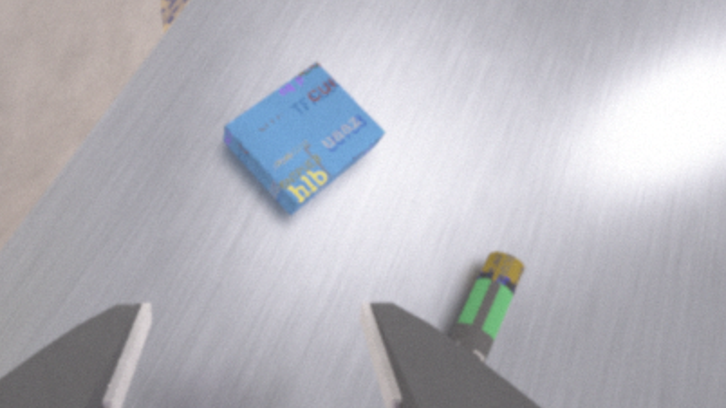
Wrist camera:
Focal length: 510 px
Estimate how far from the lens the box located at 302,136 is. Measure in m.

The estimated depth of the box located at 302,136 from the camera is 0.295m.

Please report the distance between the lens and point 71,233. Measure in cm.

Along the camera's viewing axis, point 71,233 is 25.5cm out.

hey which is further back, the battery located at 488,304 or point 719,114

Given the battery located at 488,304 and point 719,114, the farther one from the lens is point 719,114.

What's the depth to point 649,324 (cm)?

Relative to the camera, point 649,324 sits at a depth of 34.6cm.

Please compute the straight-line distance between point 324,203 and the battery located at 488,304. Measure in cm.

Straight-line distance, point 324,203 to the battery located at 488,304: 10.7cm.

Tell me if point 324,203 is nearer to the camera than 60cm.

yes

